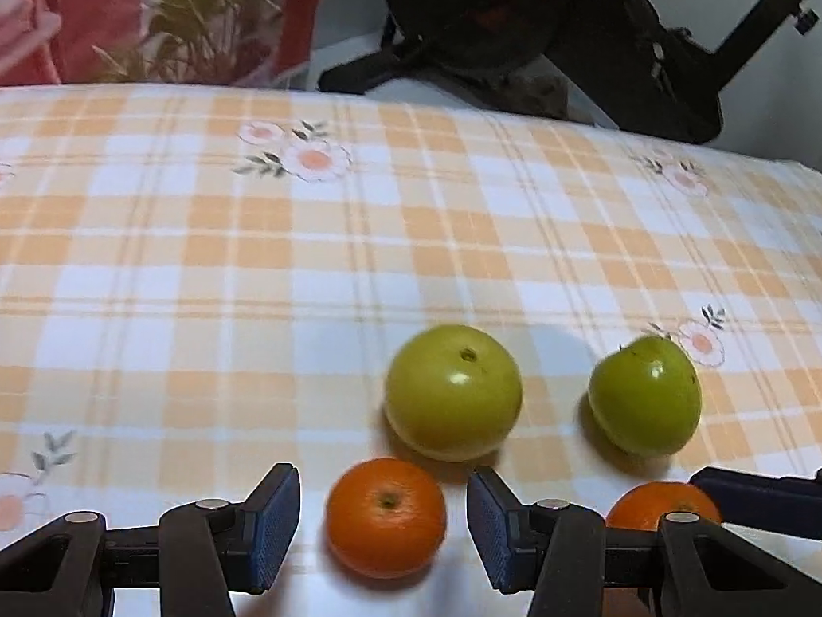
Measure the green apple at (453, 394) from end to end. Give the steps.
True size ≈ 4.6 cm
Edges: (453, 324), (453, 461)
Apparent size = 461 - 324 = 137 px
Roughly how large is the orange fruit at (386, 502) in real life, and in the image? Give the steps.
True size ≈ 3.7 cm
Edges: (386, 457), (386, 578)
Apparent size = 578 - 457 = 121 px
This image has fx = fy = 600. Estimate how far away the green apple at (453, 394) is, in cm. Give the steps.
Distance = focal length × true size / apparent size = 600 × 4.6 / 137 = 20.1 cm
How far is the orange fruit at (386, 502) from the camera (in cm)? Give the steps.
Distance = focal length × true size / apparent size = 600 × 3.7 / 121 = 18.3 cm
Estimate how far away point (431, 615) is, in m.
0.179
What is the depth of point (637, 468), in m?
0.227
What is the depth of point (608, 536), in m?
0.102
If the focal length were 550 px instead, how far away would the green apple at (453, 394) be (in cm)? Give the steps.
Distance = focal length × true size / apparent size = 550 × 4.6 / 137 = 18.5 cm
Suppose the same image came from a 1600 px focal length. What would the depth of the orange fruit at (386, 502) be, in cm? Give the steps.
Distance = focal length × true size / apparent size = 1600 × 3.7 / 121 = 48.9 cm
